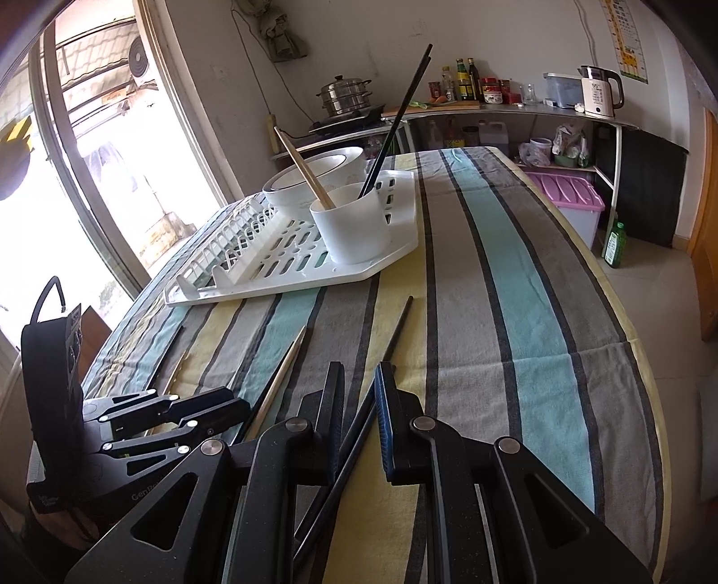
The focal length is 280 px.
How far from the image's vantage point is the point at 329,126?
1100 millimetres

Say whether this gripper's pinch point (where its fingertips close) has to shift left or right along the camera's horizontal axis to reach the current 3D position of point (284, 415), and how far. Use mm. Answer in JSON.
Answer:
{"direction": "left", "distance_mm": 52}

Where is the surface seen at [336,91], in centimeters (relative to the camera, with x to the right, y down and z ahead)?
(-9.9, -102.8, 107.0)

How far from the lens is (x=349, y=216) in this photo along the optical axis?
0.761 feet

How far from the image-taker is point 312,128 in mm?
1146

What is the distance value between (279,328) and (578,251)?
29.8cm

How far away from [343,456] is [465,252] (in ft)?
0.68

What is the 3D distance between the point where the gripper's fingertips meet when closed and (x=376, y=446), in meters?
0.05

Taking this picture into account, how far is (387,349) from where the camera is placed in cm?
19.4

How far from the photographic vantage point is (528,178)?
1.094 feet

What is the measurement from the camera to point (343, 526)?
11.4 cm

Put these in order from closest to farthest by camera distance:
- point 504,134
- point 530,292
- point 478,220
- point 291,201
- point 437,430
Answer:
point 437,430 < point 530,292 < point 478,220 < point 291,201 < point 504,134

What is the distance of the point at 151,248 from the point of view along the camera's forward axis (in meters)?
2.92

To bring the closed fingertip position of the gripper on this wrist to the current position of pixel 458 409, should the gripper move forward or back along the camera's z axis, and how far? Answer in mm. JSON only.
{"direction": "forward", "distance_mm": 19}

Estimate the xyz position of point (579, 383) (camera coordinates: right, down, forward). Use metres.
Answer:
(0.140, 0.052, 0.126)

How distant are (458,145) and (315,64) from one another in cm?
99.5

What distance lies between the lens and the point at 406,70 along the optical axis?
1107 mm

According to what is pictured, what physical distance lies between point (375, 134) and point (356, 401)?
118.3cm

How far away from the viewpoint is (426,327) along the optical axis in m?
0.20

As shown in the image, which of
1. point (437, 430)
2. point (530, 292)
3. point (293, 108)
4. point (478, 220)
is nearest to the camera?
point (437, 430)

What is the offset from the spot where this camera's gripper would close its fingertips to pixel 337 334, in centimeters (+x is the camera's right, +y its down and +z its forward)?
(-1.6, -1.0, 9.1)

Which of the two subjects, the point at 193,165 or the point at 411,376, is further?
the point at 193,165

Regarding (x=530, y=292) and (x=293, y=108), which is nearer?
(x=530, y=292)

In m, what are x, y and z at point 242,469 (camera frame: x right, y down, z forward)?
(-0.031, 0.046, 0.061)

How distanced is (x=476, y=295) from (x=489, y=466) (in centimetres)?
16.5

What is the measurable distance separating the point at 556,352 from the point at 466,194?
10.17 inches

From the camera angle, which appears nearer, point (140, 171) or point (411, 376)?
point (411, 376)
